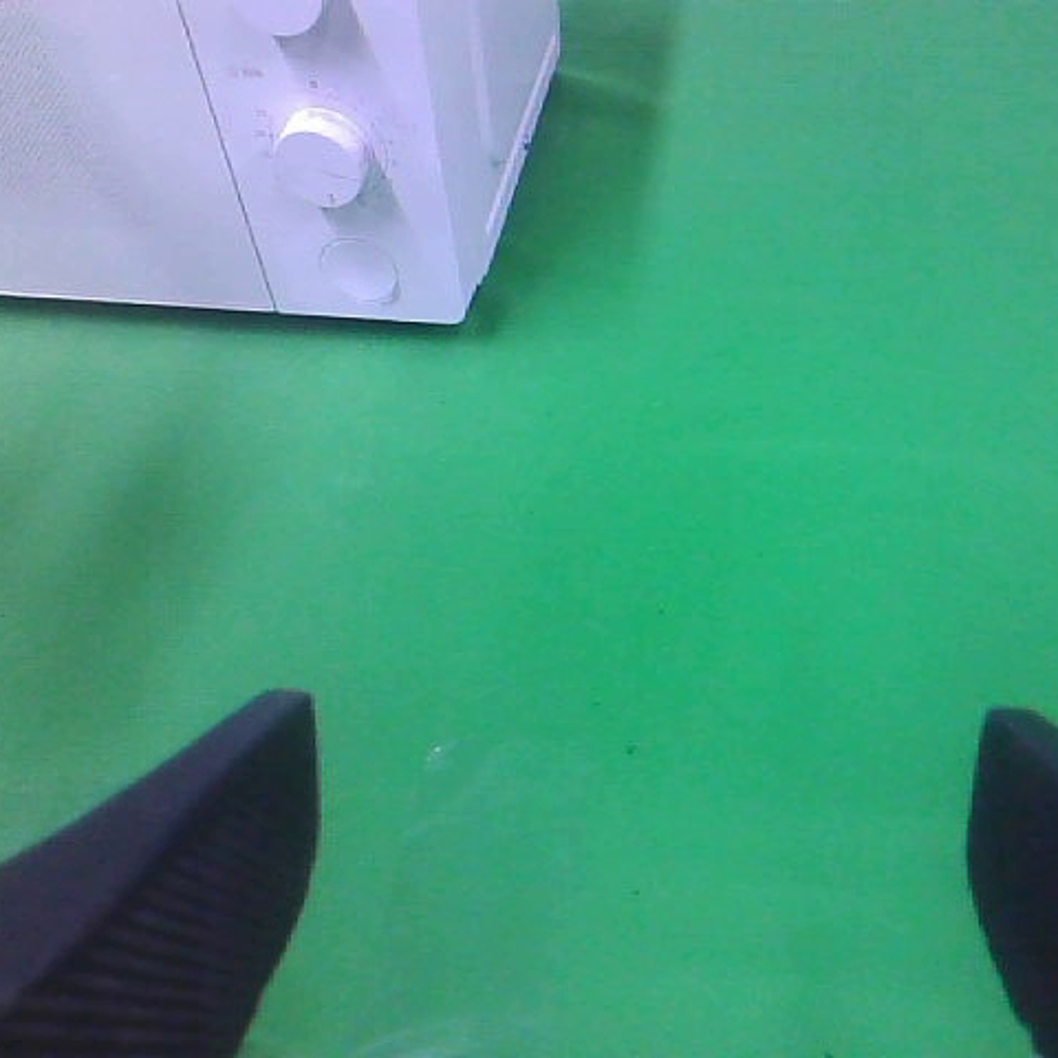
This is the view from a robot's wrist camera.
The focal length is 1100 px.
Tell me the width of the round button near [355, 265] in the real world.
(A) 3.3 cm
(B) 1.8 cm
A
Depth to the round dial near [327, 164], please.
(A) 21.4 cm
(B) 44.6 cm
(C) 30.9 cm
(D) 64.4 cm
B
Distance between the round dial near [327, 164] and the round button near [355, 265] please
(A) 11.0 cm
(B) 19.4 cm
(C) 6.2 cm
C
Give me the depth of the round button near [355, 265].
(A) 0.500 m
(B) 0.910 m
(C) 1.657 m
A
